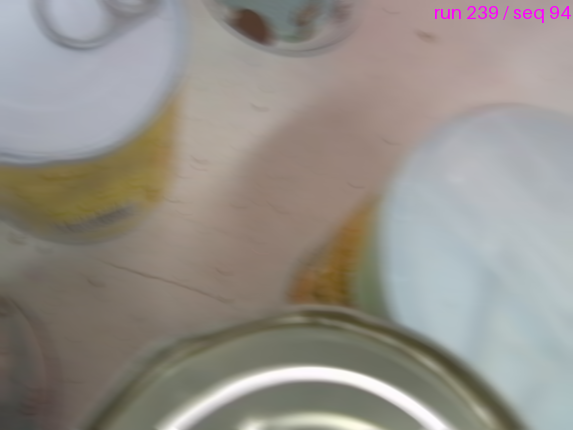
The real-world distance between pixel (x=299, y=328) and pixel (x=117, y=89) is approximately 8.4 cm.
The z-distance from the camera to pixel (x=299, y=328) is 6.5 cm.
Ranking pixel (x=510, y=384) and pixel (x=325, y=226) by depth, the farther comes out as pixel (x=325, y=226).
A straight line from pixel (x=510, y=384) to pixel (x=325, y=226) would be 10.2 cm long.
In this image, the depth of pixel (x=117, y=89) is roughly 12.0 cm.
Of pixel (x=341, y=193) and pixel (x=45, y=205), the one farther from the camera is pixel (x=341, y=193).
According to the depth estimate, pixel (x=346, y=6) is 20.1 cm from the camera.
